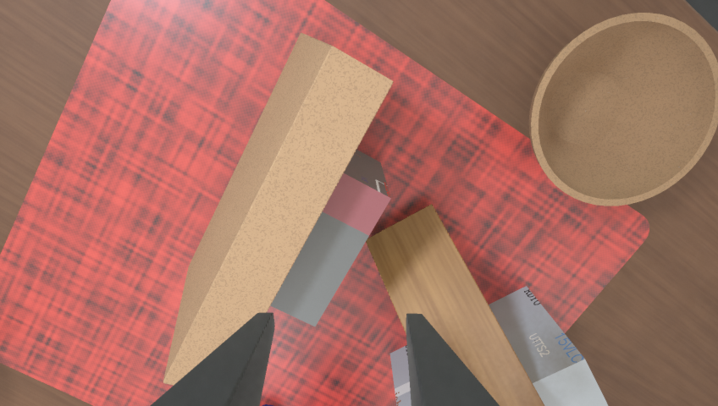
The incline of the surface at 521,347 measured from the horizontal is 90 deg.
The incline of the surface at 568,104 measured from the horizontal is 0 deg.
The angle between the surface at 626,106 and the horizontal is 51 deg.
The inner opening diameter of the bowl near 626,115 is 10 cm.
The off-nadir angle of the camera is 17 deg.
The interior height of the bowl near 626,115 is 4 cm.
